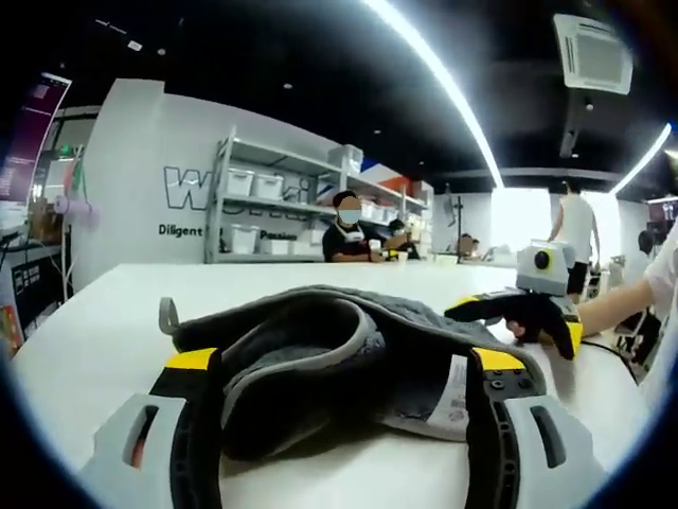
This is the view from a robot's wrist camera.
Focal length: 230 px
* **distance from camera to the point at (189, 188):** 6.7 feet
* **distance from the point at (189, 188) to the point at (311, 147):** 6.5 feet
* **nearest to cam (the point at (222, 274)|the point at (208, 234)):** the point at (222, 274)
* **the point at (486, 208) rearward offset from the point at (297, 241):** 7.2 feet
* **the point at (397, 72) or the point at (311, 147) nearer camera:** the point at (397, 72)
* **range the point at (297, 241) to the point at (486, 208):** 16.5 feet
